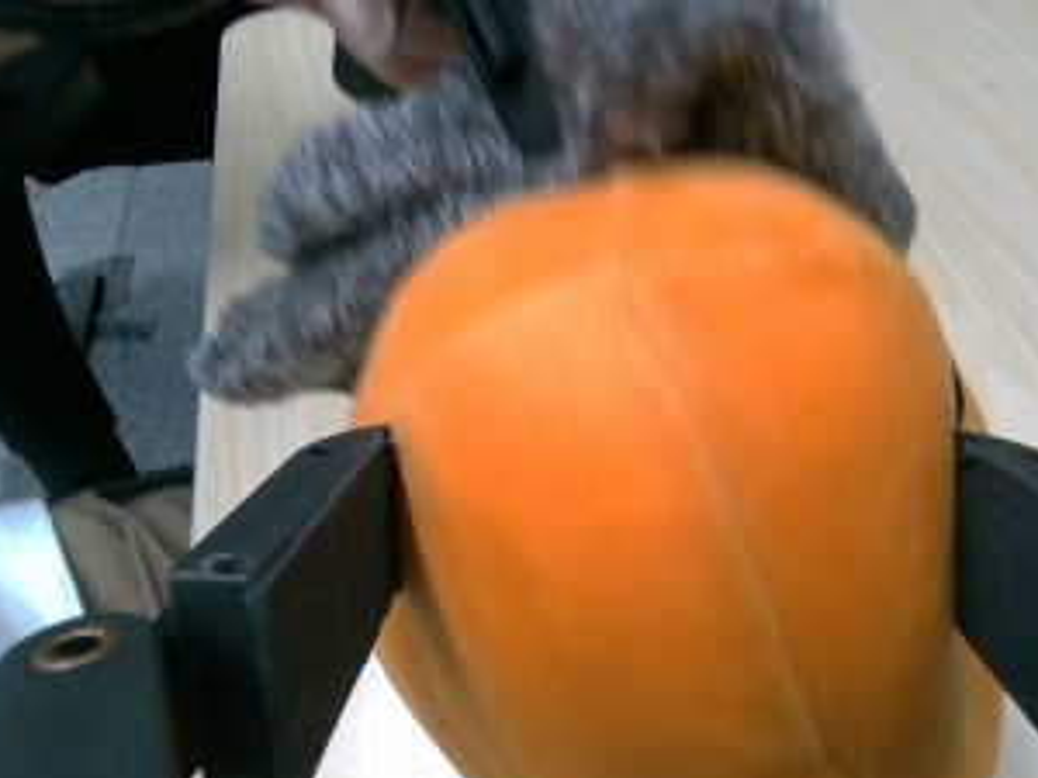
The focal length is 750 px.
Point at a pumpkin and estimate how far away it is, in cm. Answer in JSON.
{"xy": [655, 389], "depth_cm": 7.6}
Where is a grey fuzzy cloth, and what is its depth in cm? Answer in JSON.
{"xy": [686, 77], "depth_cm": 10.5}
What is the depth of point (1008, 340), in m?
0.244
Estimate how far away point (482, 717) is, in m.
0.089
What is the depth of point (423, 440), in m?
0.087
